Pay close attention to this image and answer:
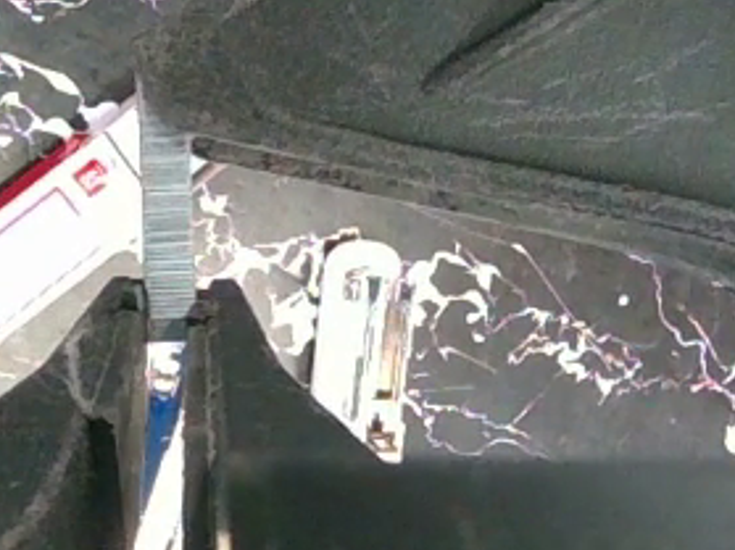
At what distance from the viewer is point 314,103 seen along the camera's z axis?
0.130 metres

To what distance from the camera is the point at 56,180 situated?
347 mm

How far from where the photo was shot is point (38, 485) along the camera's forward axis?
79 millimetres

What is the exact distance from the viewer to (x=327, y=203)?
0.423m

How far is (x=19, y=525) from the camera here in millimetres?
69

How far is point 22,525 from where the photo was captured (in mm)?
69

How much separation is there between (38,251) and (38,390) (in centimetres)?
25.5

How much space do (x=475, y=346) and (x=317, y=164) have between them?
0.339 m

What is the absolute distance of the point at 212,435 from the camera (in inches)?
3.63

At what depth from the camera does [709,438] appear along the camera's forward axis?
0.542 m

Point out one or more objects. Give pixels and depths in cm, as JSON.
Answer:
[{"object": "grey ribbed staple strip", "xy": [169, 196], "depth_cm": 13.8}]

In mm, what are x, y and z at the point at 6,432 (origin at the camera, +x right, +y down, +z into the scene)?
(-29, 13, 90)

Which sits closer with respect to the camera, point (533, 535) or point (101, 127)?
point (533, 535)

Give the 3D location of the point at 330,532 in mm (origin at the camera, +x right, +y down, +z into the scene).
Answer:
(-1, 7, 34)

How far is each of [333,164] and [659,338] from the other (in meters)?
0.409

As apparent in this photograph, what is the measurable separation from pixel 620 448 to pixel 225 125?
41.3cm

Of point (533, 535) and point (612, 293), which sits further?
point (612, 293)

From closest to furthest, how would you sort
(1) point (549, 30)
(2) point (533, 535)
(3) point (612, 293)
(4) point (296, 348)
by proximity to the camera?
(2) point (533, 535)
(1) point (549, 30)
(4) point (296, 348)
(3) point (612, 293)
